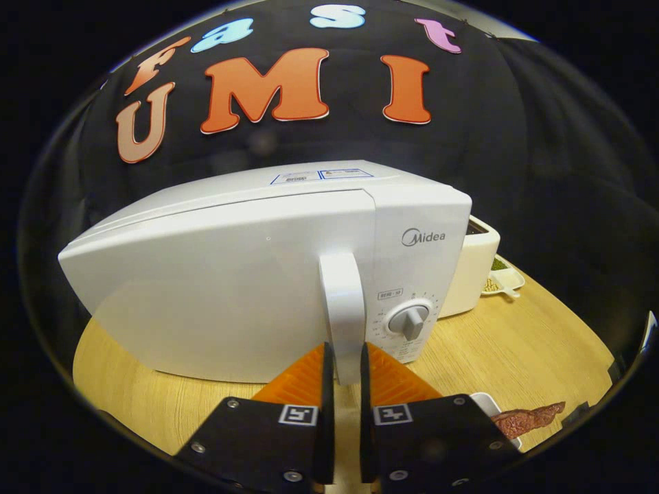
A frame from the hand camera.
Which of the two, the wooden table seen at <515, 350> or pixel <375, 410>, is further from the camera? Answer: The wooden table seen at <515, 350> lies farther out.
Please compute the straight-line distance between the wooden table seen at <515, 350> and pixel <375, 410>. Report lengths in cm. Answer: 34.1 cm or so.
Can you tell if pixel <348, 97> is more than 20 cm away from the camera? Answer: yes
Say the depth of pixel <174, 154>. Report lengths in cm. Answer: I'd say 48.2 cm.
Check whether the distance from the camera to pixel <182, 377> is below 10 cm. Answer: no
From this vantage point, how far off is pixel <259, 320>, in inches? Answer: 5.8 in or so.
